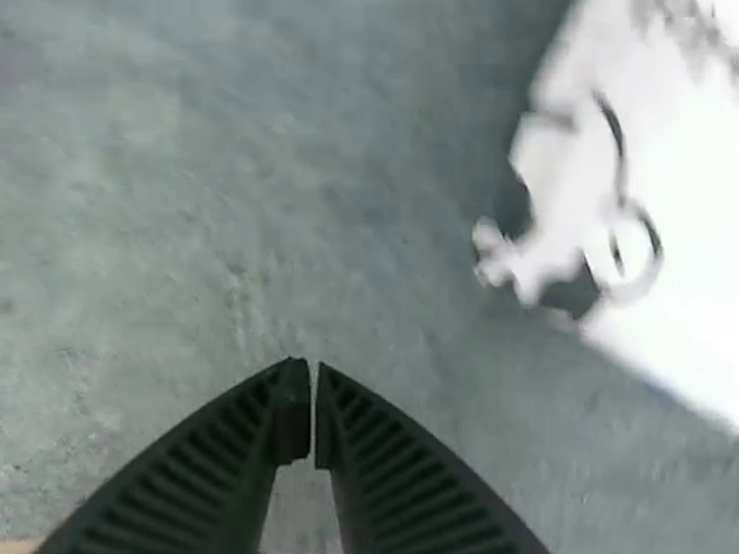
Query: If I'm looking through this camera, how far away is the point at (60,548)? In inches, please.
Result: 3.1 inches
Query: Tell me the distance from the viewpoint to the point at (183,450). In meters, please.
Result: 0.101 meters
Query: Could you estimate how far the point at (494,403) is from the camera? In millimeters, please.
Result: 265 millimeters
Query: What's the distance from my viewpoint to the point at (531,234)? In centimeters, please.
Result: 20.8 centimeters
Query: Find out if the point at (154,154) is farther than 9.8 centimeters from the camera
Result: Yes
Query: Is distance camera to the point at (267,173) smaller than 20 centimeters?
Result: No
